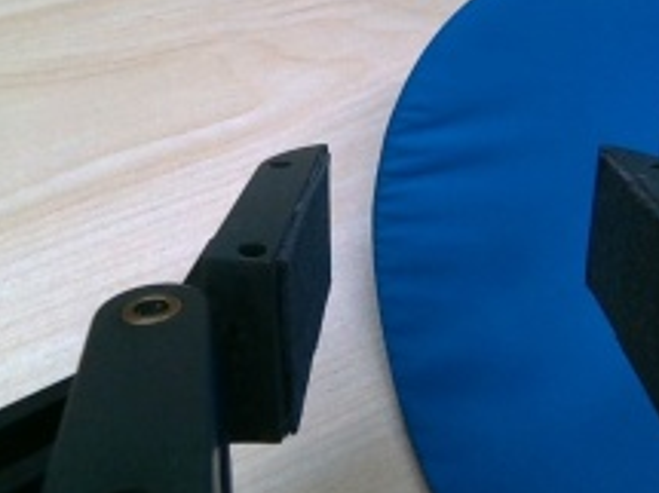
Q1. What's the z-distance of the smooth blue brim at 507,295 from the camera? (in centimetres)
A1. That's 14.0 centimetres.

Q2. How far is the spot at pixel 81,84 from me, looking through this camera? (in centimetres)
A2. Close to 18.7 centimetres.

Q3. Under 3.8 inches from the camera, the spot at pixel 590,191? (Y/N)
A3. N

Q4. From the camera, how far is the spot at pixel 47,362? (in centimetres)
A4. Around 15.1 centimetres.

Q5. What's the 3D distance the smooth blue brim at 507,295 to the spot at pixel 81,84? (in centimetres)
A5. approx 12.7 centimetres

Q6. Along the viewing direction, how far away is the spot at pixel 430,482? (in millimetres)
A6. Estimated at 131 millimetres.

